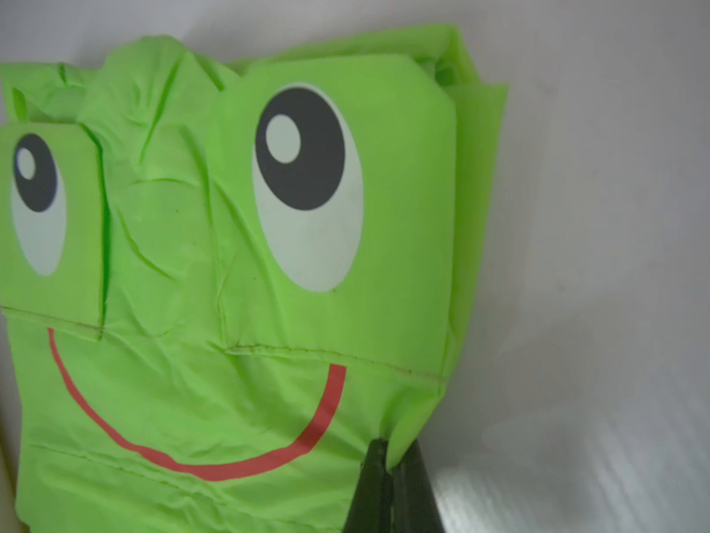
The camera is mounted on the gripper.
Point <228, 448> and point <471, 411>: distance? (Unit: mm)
It comes to 97 millimeters.
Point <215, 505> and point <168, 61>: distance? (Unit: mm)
It comes to 170 millimeters.
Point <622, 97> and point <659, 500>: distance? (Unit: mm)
It comes to 97 millimeters.
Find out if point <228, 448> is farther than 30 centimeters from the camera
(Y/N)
N.
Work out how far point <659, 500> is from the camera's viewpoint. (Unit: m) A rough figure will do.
I'd estimate 0.07 meters.
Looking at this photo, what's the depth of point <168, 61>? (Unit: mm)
Approximately 118 millimeters.
